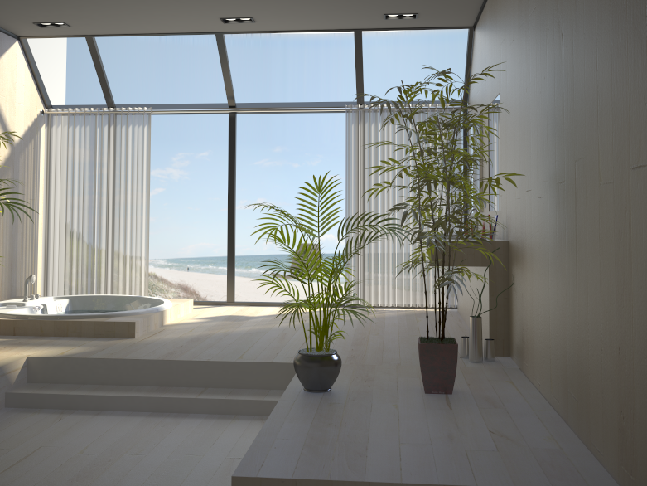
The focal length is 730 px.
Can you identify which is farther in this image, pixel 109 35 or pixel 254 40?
pixel 254 40

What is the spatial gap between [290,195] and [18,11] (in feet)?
38.9

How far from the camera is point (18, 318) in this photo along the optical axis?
5.80 meters

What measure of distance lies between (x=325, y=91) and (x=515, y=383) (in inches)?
570

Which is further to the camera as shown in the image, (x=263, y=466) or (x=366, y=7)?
(x=366, y=7)

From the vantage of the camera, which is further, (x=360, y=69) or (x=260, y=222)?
(x=260, y=222)

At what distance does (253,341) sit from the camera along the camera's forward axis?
18.3ft

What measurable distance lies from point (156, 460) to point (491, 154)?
11.5 feet

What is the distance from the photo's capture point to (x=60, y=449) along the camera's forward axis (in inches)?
151

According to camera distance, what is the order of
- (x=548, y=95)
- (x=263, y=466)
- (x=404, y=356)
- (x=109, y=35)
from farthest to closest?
(x=109, y=35)
(x=404, y=356)
(x=548, y=95)
(x=263, y=466)

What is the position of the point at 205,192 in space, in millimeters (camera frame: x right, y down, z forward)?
(-2884, -1222, 17773)

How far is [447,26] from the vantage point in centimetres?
687

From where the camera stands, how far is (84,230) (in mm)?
7843

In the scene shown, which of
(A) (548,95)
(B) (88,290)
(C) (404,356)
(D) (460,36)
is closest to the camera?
(A) (548,95)

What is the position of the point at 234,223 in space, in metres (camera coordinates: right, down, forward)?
(-0.95, -0.21, 7.80)

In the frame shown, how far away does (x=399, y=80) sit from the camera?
58.0 feet

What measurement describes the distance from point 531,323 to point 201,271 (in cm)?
1420

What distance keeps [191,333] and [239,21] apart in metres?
2.91

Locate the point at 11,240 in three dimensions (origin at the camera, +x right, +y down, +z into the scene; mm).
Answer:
(-3113, -23, 7302)

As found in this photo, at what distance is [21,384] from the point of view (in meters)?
4.85

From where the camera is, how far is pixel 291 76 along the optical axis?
1794 cm

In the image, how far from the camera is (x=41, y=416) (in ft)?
14.6

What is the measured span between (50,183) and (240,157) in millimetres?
10191
